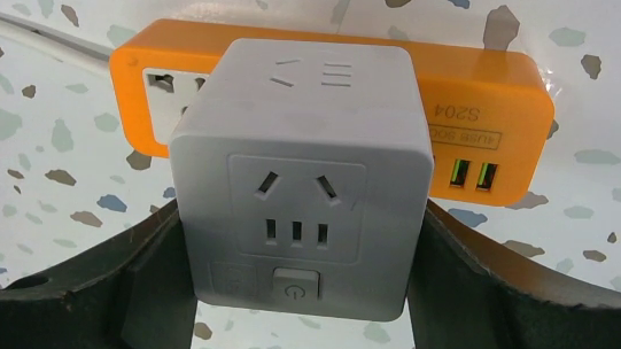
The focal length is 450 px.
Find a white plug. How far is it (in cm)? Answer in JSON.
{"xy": [302, 160], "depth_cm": 9.8}
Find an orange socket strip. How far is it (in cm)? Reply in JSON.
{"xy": [488, 103], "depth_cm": 14.3}
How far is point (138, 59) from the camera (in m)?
0.16
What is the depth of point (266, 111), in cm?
10.4
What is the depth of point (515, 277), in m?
0.08
